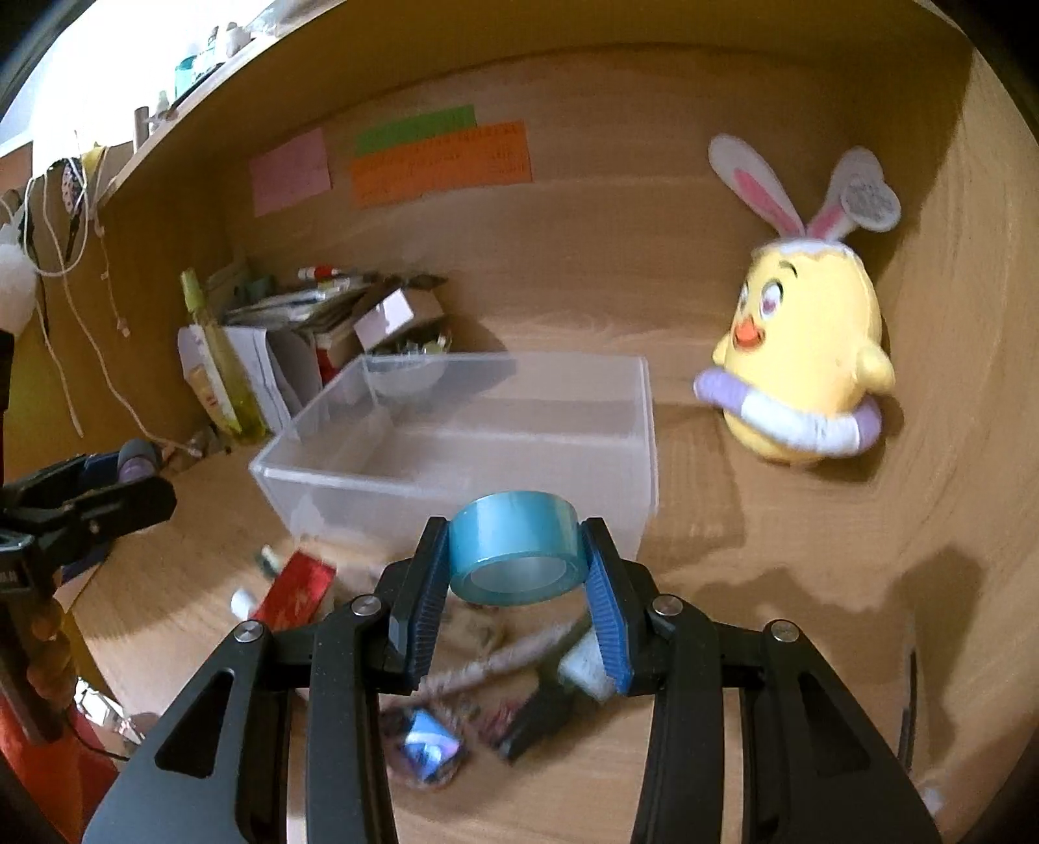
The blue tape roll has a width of 3.5 centimetres.
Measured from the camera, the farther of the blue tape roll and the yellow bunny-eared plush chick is the yellow bunny-eared plush chick.
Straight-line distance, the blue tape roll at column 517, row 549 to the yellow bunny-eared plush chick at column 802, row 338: 24.2 centimetres.
